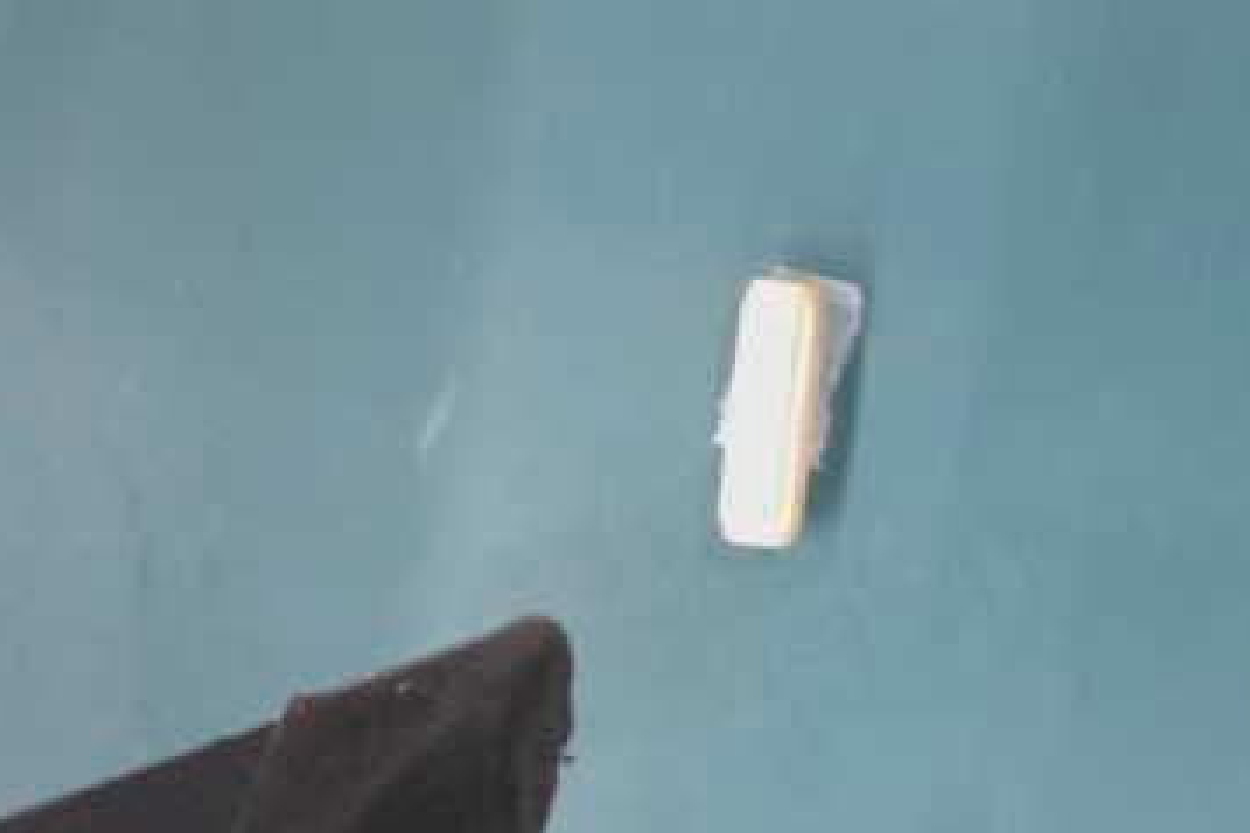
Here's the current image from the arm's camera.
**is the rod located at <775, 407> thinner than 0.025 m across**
Yes.

